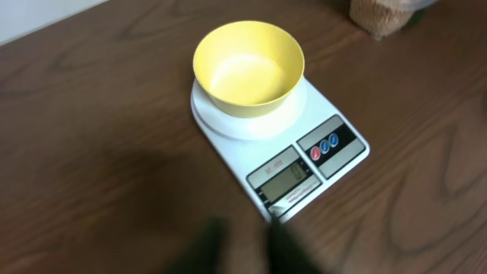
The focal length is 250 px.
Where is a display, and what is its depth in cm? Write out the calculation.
Pixel: (291, 176)
Edges: (265, 195), (301, 168)
Span in the image = sqrt((301 - 265)^2 + (195 - 168)^2) = 45 px
True span ≈ 5.1 cm
Distance from the camera = focal length * true span / span in the image = 250 * 5.1 / 45 = 28.3 cm
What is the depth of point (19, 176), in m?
0.286
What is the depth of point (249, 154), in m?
0.278
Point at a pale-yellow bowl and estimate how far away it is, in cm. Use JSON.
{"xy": [249, 57], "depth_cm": 30.7}
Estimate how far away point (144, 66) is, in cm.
36.5
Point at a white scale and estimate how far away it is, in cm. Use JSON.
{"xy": [290, 149], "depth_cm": 28.3}
